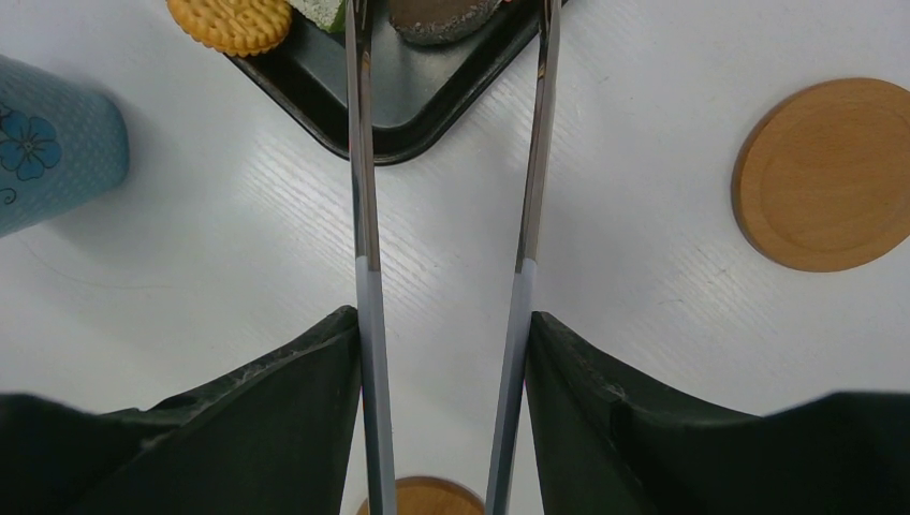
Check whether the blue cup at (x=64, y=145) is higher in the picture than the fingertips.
yes
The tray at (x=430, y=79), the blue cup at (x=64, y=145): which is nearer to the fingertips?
the tray
